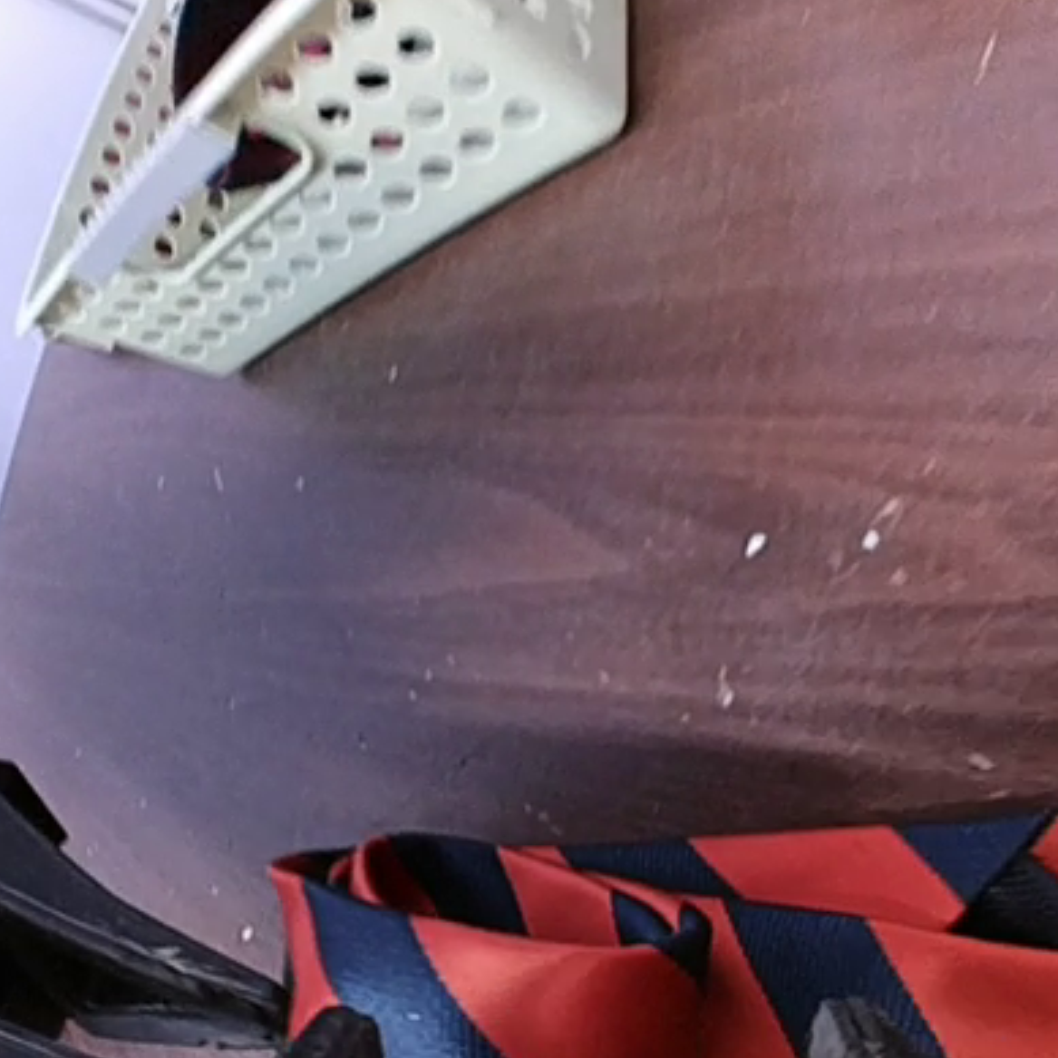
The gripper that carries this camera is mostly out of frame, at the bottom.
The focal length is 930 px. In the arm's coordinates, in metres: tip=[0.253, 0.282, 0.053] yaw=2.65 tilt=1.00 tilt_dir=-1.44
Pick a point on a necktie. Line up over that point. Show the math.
Necktie: at (594, 1010)
Spot straight below the gripper: (767, 1010)
Gap right in the picture ~ -0.009 m
Gap up in the picture ~ 0.003 m
Picture right, in the arm's axes = (cos(yaw), sin(yaw)) = (cos(2.65), sin(2.65)) = (-0.882, 0.472)
Picture up, in the arm's axes = (-sin(yaw), cos(yaw)) = (-0.472, -0.882)
Move = gap right * picture right + gap up * picture up = -0.009 * (-0.882, 0.472) + 0.003 * (-0.472, -0.882) = (0.007, -0.007) m
New position = tip + move = (0.253, 0.282) + (0.007, -0.007) = (0.260, 0.275) m
Distance to move = sqrt(0.007**2 + (-0.007)**2) = 0.010 m
Lined up to begin with (within 0.02 m)? 0.010 < 0.02, so yes
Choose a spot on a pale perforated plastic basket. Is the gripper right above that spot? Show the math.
Pale perforated plastic basket: at (436, 66)
Spot straight below the gripper: (767, 1010)
Gap right in the picture ~ -0.039 m
Gap up in the picture ~ 0.178 m
Picture right, in the arm's axes = (cos(yaw), sin(yaw)) = (cos(2.65), sin(2.65)) = (-0.882, 0.472)
Picture up, in the arm's axes = (-sin(yaw), cos(yaw)) = (-0.472, -0.882)
Move = gap right * picture right + gap up * picture up = -0.039 * (-0.882, 0.472) + 0.178 * (-0.472, -0.882) = (-0.050, -0.175) m
New position = tip + move = (0.253, 0.282) + (-0.050, -0.175) = (0.203, 0.107) m
Distance to move = sqrt((-0.050)**2 + (-0.175)**2) = 0.182 m
Lined up (within 0.02 m)? 0.182 >= 0.02, so no
